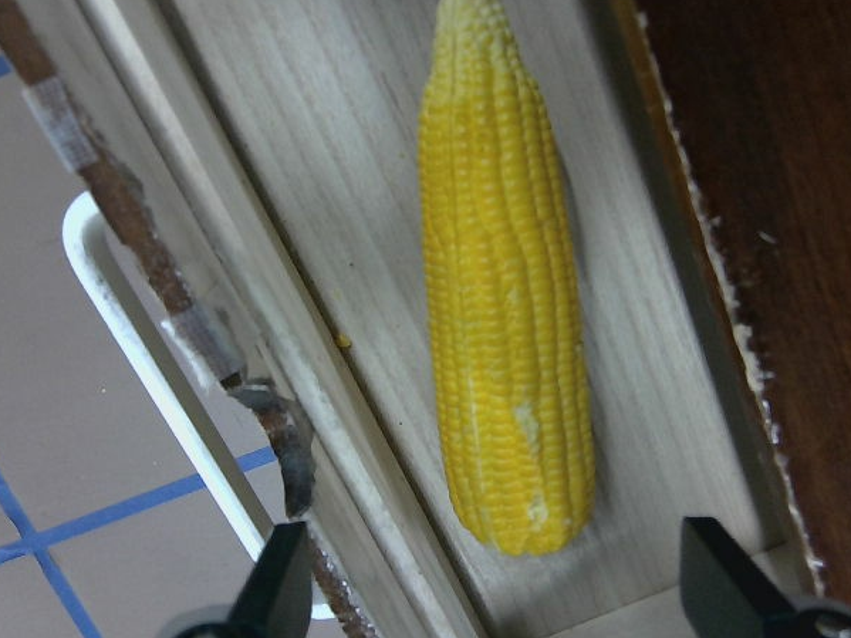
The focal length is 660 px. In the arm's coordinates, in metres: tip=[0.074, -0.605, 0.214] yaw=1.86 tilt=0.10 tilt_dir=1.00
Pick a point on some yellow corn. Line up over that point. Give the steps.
Yellow corn: pixel (510, 377)
Going straight down, the gripper lands at: (468, 450)
Offset right in the image: about 0.013 m
Offset up in the image: about 0.025 m
Image right, in the arm's axes = (cos(yaw), sin(yaw)) = (cos(1.86), sin(1.86)) = (-0.285, 0.958)
Image up, in the arm's axes = (-sin(yaw), cos(yaw)) = (-0.958, -0.285)
Move = offset right * image right + offset up * image up = 0.013 * (-0.285, 0.958) + 0.025 * (-0.958, -0.285) = (-0.028, 0.005) m
New position = tip + move = (0.074, -0.605) + (-0.028, 0.005) = (0.046, -0.600) m
Length of the move = sqrt((-0.028)^2 + 0.005^2) = 0.028 m
Lined up already (within 0.02 m)? 0.028 >= 0.02, so no
